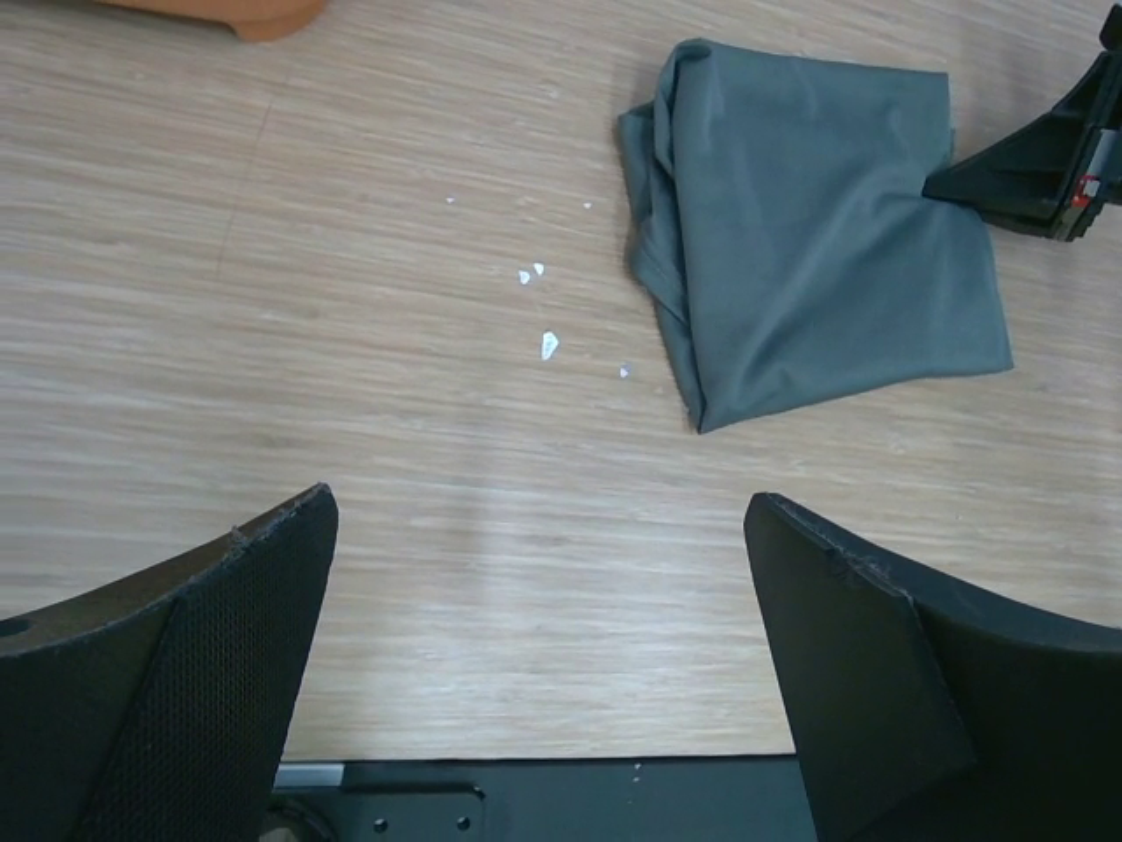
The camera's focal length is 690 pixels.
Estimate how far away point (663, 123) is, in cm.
39.8
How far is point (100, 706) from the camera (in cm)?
7.1
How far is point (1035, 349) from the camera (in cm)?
49.0
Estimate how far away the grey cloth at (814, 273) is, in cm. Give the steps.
Physical size ~ 21.2 cm
Edges: (770, 55), (839, 396)
Size in pixels = sqrt((839 - 770)**2 + (396 - 55)**2) = 348 px
Distance = focal length * physical size / size in pixels = 690 * 21.2 / 348 = 42.0 cm
